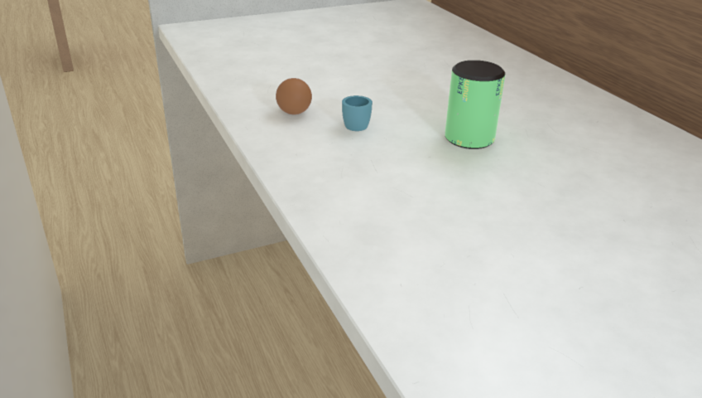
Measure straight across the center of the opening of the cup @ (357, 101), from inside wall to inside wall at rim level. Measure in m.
0.036
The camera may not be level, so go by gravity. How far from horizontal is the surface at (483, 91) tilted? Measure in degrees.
90
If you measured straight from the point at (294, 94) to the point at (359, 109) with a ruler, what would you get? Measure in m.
0.107
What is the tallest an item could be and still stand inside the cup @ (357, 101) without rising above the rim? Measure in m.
0.034
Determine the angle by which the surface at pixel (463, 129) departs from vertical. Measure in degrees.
0
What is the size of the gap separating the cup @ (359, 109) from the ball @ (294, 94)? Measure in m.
0.056
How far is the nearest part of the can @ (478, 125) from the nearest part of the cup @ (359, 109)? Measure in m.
0.112
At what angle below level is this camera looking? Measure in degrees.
32
